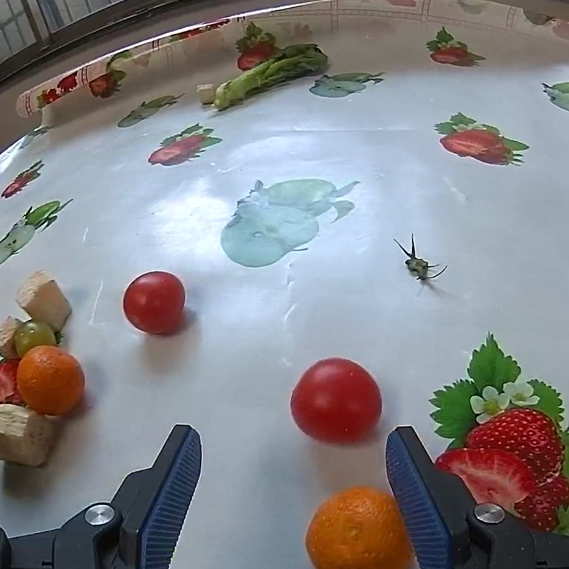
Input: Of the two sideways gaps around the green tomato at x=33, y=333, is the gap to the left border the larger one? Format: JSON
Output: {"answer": "no"}
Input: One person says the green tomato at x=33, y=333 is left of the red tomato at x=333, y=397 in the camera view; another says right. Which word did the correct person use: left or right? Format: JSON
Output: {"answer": "left"}
